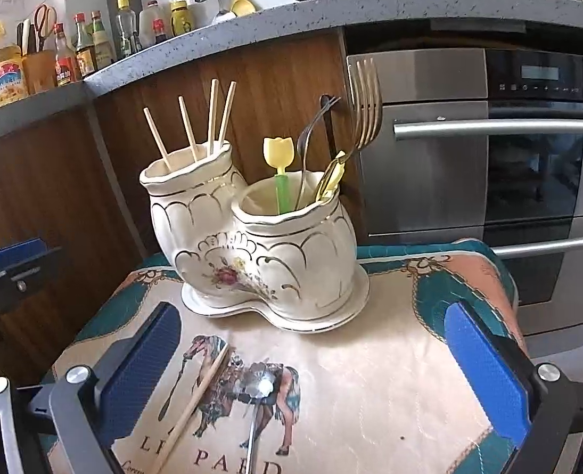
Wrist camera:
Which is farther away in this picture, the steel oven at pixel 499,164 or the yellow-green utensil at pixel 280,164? the steel oven
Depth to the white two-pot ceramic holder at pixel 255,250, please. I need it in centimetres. 22.8 cm
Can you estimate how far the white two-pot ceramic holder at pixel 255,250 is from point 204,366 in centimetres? 11.9 cm
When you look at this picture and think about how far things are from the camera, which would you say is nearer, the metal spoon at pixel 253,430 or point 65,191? the metal spoon at pixel 253,430
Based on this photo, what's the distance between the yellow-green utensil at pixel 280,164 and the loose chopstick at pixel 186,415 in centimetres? 21.2 cm
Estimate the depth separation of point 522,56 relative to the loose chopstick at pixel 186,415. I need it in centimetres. 10.6 cm
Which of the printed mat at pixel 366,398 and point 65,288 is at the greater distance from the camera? point 65,288
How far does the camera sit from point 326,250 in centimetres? 22.5 cm
